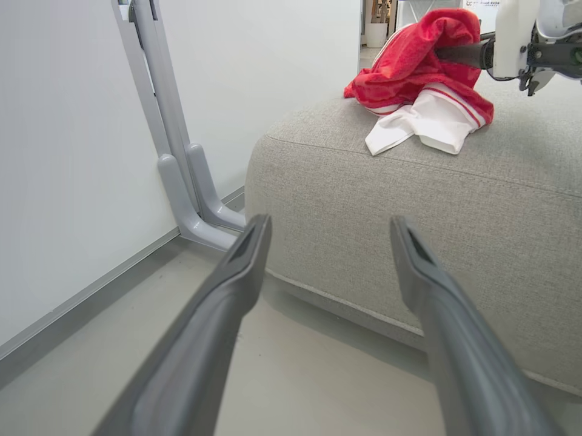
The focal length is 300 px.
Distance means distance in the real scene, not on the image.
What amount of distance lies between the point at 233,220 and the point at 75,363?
0.350 m

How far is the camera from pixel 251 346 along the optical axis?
485mm

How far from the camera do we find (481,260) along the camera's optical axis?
266mm

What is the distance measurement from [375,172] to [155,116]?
1.386 feet

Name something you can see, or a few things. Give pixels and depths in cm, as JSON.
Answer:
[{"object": "grey metal frame leg", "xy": [176, 151], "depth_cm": 59.4}, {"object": "grey seat", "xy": [479, 229], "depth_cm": 26.0}]

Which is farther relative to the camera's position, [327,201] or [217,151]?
[217,151]

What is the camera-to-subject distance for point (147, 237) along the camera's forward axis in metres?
0.591

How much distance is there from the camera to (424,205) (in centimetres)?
28.3

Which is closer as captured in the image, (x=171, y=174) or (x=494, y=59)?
(x=494, y=59)

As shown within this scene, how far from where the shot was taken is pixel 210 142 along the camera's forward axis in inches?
25.69

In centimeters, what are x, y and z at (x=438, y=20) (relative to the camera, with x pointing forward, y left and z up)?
(27.5, -14.7, 19.8)

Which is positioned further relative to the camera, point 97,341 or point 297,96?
point 297,96

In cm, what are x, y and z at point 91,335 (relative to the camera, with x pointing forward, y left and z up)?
(52.4, 33.0, -19.5)

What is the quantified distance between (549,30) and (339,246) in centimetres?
28.1

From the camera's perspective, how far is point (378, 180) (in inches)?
12.04

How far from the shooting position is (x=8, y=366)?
0.478 metres

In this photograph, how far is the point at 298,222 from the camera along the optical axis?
14.84 inches
